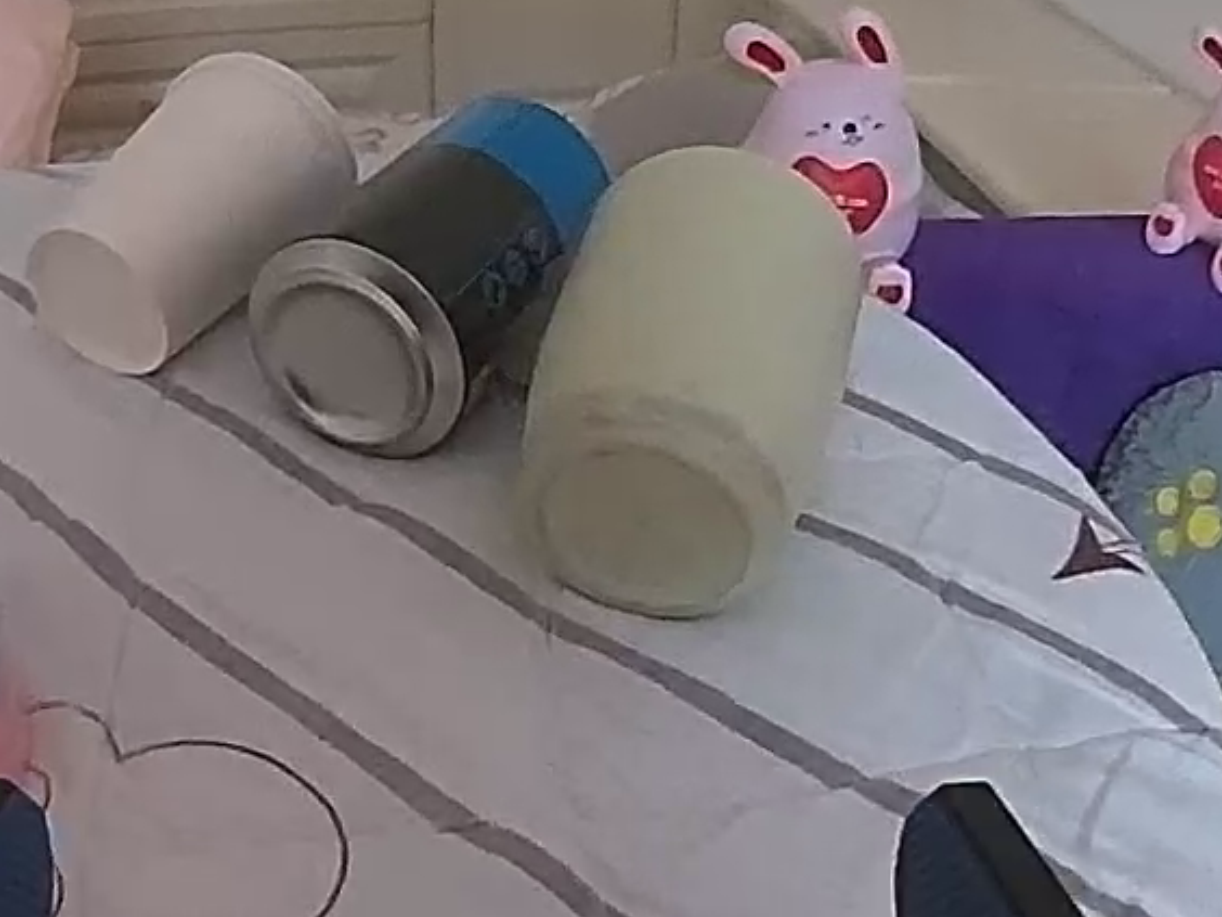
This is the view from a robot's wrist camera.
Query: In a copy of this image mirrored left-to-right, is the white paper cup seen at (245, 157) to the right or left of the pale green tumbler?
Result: right
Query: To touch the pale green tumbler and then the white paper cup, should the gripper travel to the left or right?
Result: left
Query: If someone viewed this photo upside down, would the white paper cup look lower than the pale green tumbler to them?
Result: yes
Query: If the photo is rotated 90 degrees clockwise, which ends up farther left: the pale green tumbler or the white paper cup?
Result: the pale green tumbler
